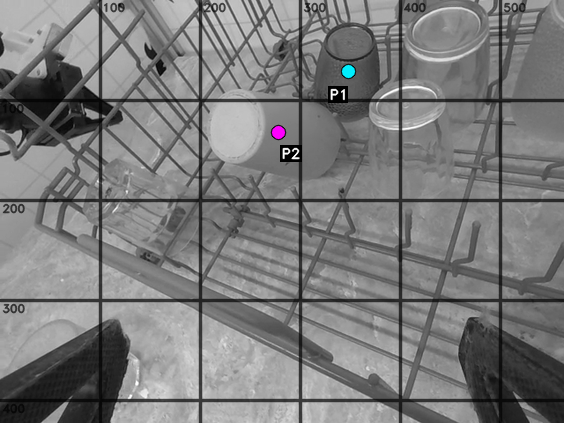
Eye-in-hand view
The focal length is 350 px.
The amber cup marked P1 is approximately 64 mm in width.
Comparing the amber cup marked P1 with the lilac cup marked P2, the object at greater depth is the amber cup.
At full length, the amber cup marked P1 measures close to 97 mm.
